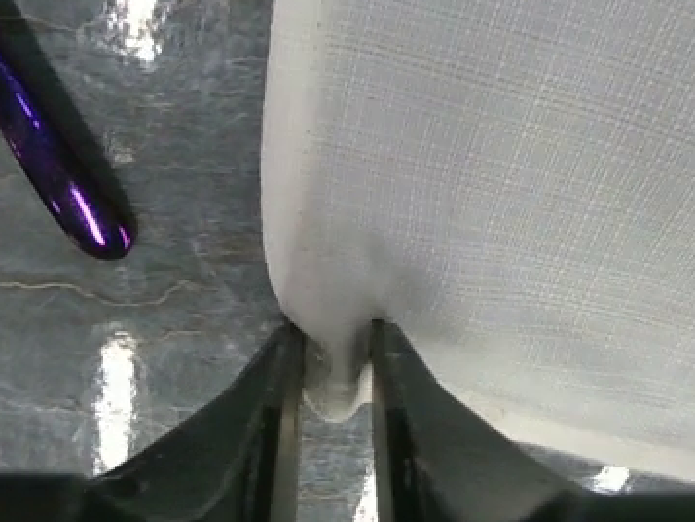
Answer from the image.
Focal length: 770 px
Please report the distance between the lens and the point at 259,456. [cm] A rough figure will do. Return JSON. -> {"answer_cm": 9}
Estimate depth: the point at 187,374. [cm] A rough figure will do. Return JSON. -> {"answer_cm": 16}
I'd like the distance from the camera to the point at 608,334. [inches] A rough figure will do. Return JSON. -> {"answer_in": 6}
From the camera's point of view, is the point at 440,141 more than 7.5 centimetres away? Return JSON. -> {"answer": true}
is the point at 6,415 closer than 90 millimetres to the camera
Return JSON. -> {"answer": false}
